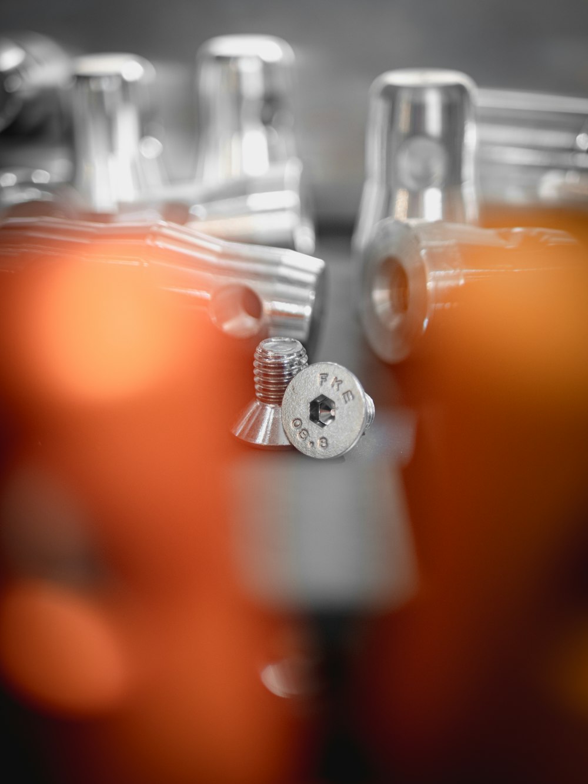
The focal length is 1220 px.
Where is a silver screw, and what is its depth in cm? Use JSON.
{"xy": [270, 392], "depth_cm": 16.7}
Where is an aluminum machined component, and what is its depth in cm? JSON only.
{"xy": [440, 273], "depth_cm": 17.7}
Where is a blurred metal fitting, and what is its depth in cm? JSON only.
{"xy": [250, 143], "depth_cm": 25.0}
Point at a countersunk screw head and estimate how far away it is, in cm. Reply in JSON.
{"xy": [326, 410], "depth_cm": 16.7}
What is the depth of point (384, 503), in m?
0.153
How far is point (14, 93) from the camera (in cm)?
25.6
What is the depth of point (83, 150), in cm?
24.7
